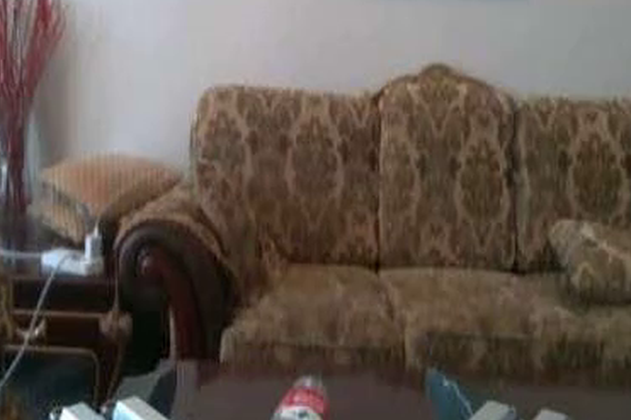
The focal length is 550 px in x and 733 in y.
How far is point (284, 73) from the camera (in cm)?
244.4
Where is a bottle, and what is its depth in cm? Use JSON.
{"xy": [303, 414], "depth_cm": 89.9}
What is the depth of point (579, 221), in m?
2.002
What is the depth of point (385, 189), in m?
2.151
